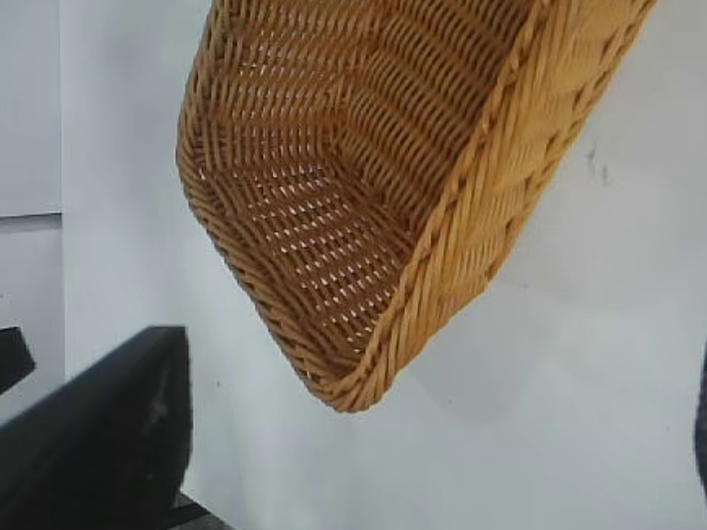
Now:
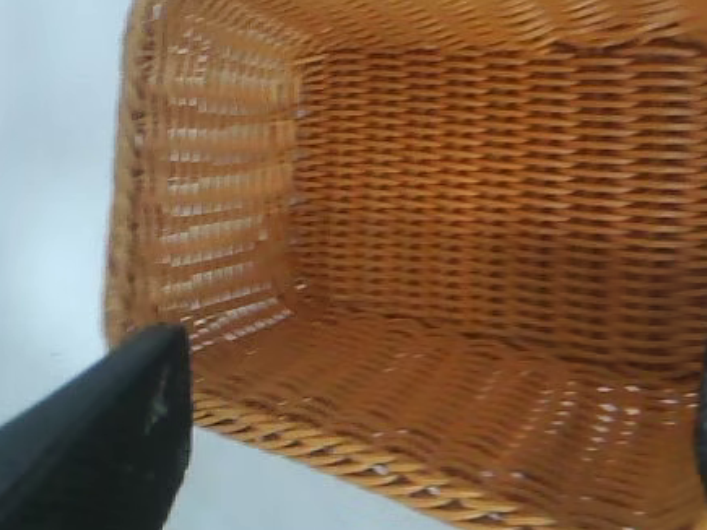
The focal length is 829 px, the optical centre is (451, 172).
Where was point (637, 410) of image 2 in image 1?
out of view
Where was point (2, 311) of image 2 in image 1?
hidden
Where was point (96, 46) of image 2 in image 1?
hidden
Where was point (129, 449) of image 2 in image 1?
on the gripper
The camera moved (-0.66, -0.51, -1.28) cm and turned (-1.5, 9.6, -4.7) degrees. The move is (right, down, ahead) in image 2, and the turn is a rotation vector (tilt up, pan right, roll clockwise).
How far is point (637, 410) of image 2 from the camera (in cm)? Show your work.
Match in image 1: out of view, so can't triangulate
Estimated depth ≈ 29.1 cm
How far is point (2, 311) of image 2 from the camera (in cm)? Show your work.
Match in image 1: hidden, so can't triangulate
Estimated depth ≈ 55.8 cm
